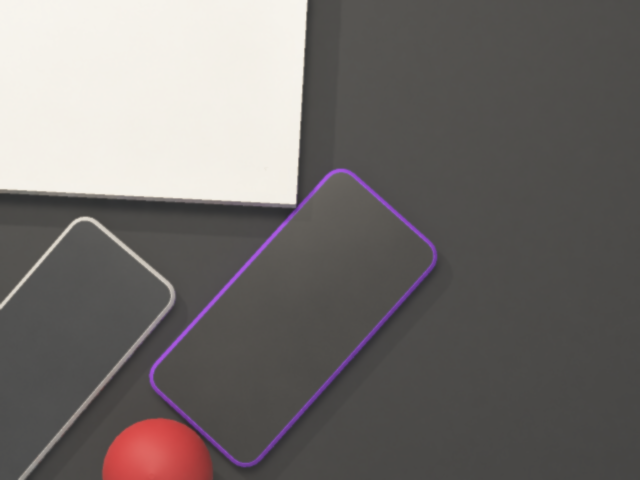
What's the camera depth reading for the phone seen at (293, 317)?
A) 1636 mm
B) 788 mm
B) 788 mm
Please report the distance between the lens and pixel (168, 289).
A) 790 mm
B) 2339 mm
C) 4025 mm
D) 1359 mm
A) 790 mm
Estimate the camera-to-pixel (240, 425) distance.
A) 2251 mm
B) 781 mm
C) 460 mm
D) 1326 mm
B) 781 mm
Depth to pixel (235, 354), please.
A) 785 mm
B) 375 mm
A) 785 mm
